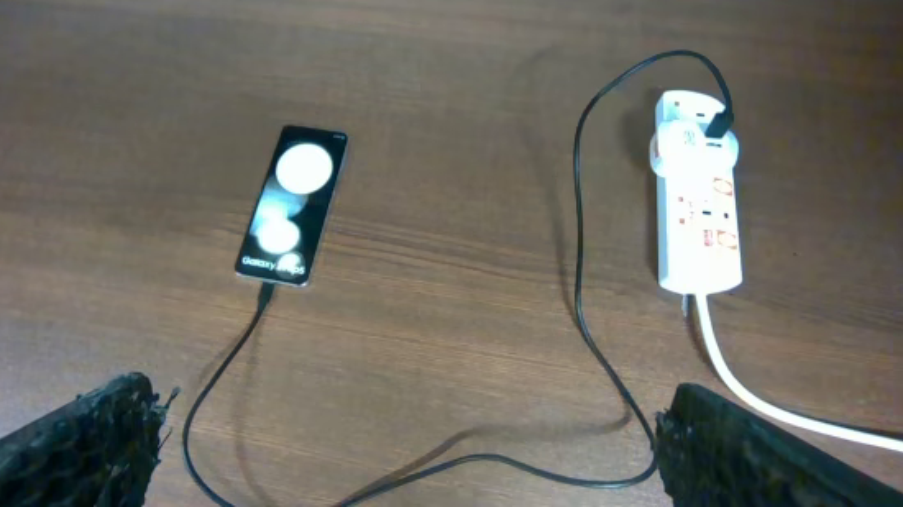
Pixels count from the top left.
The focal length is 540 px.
how much left or right till im lined up with the phone
1) 12.6 centimeters to the right
2) 12.6 centimeters to the left
=> 2) 12.6 centimeters to the left
What advance is still needed to bring the fingertips level with the phone?
1) 38.4 centimeters
2) 58.5 centimeters
=> 1) 38.4 centimeters
